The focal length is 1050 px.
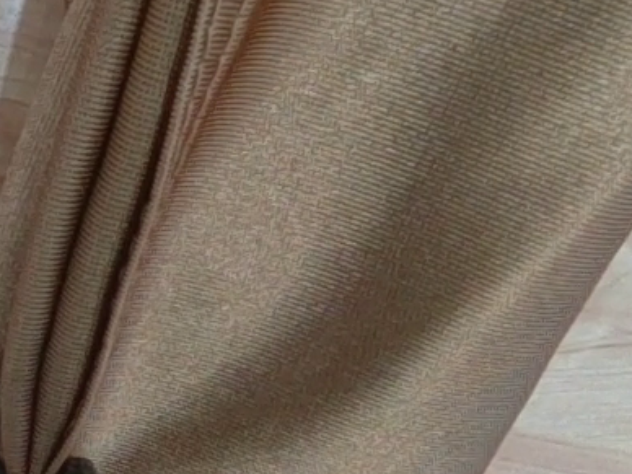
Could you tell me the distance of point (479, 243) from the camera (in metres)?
0.156

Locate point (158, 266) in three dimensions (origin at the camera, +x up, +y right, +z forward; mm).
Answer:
(-4, -20, 138)

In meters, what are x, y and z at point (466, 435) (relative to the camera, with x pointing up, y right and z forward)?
(-0.031, 0.022, 0.172)

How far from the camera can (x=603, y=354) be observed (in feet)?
0.585

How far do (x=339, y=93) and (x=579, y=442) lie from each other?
79 millimetres

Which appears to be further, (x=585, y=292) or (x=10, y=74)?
(x=585, y=292)

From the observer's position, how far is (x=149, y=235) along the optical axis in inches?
5.33

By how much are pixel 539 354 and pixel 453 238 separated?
2.9cm

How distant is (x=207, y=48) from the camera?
0.426 feet

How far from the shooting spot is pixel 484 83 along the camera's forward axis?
14.7 centimetres

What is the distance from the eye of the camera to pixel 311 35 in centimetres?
13.6

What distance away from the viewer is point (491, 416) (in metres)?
0.173

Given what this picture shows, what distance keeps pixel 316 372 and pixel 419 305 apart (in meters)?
0.017

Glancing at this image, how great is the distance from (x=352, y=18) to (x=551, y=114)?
31mm

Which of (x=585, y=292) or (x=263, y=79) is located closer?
(x=263, y=79)

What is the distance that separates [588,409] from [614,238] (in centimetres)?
3.2

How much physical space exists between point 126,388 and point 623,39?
0.077 meters

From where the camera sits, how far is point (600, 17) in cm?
14.8

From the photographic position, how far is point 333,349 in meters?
0.155

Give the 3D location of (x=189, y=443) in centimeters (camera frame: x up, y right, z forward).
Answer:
(-3.0, -1.8, 15.3)
